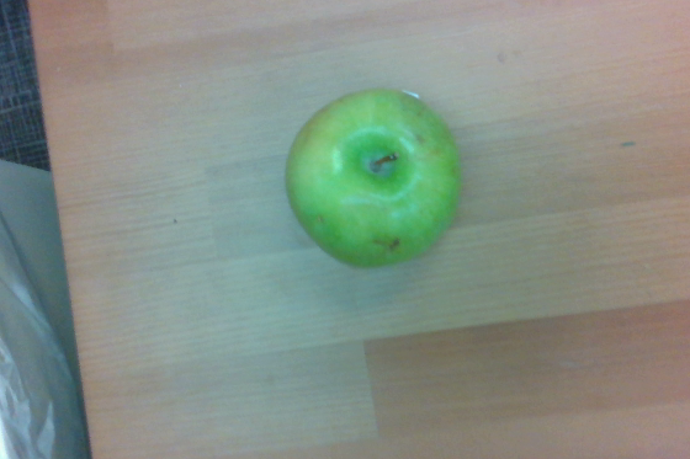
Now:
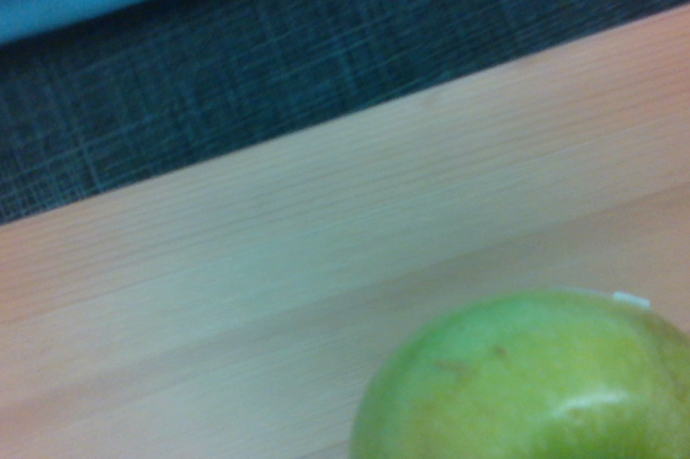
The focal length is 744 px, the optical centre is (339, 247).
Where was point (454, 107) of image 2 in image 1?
out of view
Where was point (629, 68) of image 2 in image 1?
out of view
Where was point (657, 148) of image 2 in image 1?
out of view
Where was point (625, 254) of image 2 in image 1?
out of view
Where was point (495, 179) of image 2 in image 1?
out of view
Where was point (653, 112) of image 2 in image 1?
out of view
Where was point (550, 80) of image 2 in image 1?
out of view
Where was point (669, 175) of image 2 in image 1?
out of view
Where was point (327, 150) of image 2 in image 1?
out of view
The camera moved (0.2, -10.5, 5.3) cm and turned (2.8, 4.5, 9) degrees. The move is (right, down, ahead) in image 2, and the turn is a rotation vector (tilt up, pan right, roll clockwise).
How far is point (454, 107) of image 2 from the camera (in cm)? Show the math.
In image 1: out of view, so can't triangulate
Depth by eye ≈ 27.0 cm
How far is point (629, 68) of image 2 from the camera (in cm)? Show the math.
In image 1: out of view, so can't triangulate
Depth by eye ≈ 27.3 cm
